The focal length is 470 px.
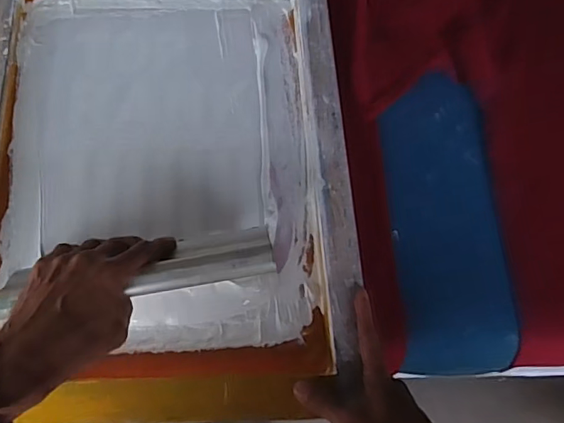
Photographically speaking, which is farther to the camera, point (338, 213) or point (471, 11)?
point (471, 11)

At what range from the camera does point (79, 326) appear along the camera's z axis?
0.342m

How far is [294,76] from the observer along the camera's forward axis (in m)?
0.640

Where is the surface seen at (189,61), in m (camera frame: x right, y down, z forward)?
(-0.128, -0.207, 0.625)

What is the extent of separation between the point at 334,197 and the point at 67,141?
0.338 m

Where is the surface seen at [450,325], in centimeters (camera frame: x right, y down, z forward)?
(20.6, 14.0, 64.8)

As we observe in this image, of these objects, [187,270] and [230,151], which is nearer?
[187,270]

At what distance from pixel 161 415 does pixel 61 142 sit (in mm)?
340

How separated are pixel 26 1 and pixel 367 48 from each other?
0.483 m

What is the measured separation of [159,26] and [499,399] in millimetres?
1488

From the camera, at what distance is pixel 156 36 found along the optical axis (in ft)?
2.049

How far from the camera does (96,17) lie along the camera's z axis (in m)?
0.621

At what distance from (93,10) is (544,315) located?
1.216m

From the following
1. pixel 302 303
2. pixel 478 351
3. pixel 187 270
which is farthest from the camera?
pixel 478 351

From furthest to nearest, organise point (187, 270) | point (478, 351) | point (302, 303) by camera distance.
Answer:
point (478, 351) > point (302, 303) > point (187, 270)

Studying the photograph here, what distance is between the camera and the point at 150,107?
1.960ft

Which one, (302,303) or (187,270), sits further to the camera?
(302,303)

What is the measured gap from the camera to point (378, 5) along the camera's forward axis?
0.667 m

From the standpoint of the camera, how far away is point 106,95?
0.590 m

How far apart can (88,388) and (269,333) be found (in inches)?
7.81

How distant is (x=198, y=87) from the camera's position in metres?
0.620

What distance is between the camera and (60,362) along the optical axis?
0.332 meters

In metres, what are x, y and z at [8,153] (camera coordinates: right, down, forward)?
(-0.342, -0.072, 0.547)
